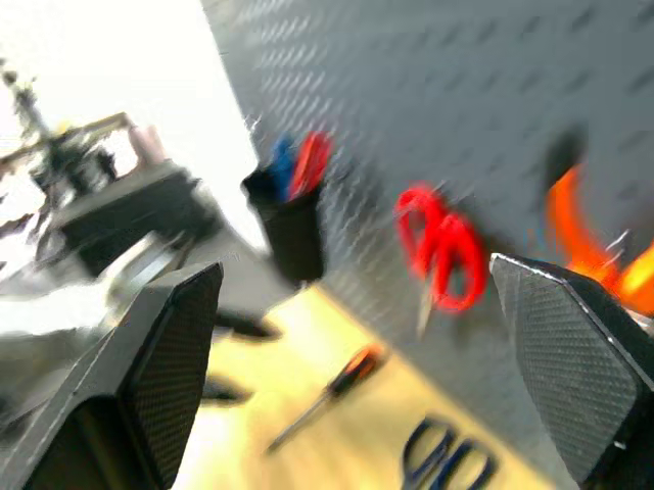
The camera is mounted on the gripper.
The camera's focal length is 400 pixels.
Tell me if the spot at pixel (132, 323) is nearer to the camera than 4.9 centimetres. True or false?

False

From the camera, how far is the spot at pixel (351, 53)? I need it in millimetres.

305 millimetres

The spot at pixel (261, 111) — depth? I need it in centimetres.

51.4 centimetres

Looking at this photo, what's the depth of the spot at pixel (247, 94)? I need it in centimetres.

52.8 centimetres

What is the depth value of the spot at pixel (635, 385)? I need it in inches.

2.3 inches

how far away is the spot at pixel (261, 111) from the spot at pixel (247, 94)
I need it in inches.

1.4 inches

